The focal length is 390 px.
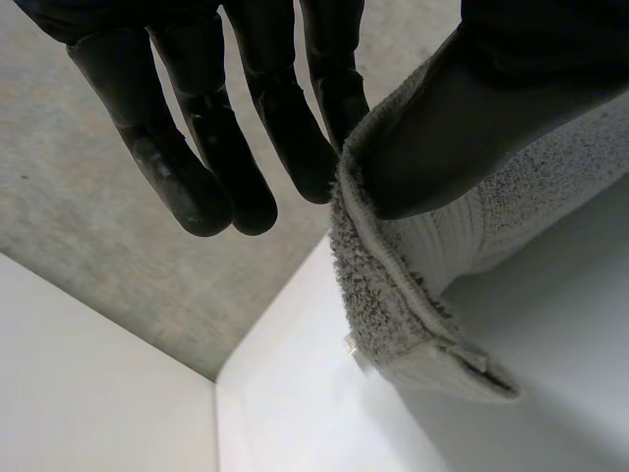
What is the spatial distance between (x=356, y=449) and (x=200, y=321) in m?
0.48

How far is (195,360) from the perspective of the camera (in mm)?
743

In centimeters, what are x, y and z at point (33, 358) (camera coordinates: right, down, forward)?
(-36.0, 15.3, 48.9)

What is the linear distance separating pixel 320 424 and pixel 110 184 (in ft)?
1.72

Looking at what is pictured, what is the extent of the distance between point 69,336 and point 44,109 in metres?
0.36

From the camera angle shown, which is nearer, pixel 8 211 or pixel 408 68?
pixel 8 211

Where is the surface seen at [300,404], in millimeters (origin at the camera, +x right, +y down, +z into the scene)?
(-18, 193, 450)

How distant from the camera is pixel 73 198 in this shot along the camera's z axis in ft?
2.11

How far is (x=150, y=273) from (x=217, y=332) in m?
0.17

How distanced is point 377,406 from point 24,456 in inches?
13.77

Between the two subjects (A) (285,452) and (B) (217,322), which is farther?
(B) (217,322)

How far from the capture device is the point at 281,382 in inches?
20.48

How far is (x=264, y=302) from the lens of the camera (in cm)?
76.2

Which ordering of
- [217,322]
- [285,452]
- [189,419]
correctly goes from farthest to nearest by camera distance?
1. [217,322]
2. [189,419]
3. [285,452]

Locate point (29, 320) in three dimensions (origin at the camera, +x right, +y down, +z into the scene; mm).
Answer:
(-407, 115, 545)

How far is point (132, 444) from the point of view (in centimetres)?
47.0

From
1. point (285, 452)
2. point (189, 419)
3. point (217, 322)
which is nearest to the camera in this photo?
point (285, 452)

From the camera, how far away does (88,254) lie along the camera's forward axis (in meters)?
0.66

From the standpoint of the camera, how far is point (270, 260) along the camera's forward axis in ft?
2.47

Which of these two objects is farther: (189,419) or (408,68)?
(408,68)

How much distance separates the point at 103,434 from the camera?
45.7cm

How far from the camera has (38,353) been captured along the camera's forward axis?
1.646 ft

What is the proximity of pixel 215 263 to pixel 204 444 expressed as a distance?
30.8 cm
